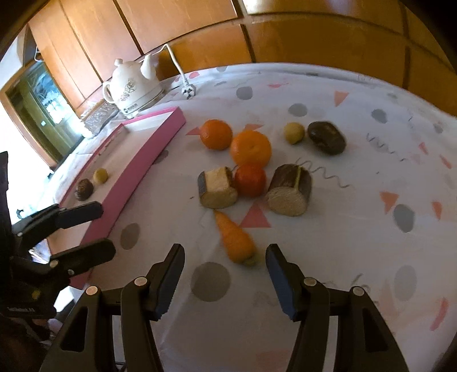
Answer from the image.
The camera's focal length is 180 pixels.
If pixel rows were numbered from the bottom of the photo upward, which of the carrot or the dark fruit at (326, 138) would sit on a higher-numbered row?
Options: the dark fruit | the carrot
the dark fruit
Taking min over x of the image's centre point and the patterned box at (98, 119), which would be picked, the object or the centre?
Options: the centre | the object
the object
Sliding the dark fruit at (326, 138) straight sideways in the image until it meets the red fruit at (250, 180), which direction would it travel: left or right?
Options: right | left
left
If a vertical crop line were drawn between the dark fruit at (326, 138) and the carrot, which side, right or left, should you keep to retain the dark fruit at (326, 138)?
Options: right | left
right
